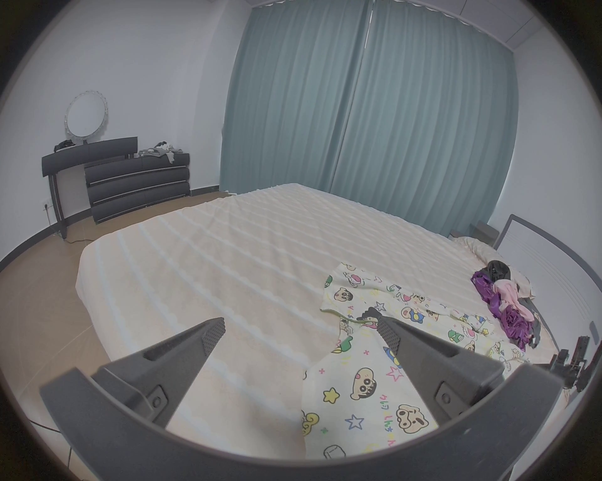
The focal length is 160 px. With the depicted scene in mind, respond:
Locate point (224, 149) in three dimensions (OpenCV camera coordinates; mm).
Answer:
(-1002, -1210, 1871)

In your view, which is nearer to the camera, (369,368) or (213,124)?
(369,368)

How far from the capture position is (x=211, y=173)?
1.95 meters

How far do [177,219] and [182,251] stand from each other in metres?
0.20

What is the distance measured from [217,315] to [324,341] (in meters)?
0.18

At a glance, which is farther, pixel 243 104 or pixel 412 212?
pixel 243 104

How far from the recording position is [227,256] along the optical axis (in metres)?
0.37

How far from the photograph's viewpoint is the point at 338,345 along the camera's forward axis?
0.766 ft

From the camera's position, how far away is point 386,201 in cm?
143.0

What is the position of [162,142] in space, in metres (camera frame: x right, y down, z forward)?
(-1.638, -1.168, 1.379)

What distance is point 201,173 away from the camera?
1.83 metres

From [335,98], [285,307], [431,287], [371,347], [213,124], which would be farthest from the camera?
[213,124]

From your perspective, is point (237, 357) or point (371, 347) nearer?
point (237, 357)

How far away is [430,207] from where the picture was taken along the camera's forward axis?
1272 mm

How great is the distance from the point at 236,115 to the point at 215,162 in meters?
0.68

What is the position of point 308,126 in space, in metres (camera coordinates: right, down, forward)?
(0.086, -1.133, 1.415)

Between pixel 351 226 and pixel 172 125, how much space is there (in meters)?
2.43

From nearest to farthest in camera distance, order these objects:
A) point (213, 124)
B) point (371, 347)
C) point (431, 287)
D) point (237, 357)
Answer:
point (237, 357)
point (371, 347)
point (431, 287)
point (213, 124)

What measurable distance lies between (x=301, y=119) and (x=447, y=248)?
1679 mm

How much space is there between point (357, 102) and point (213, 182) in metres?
2.01

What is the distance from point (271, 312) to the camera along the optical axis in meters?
0.27

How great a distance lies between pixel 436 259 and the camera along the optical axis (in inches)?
24.58

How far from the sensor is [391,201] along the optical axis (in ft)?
4.63
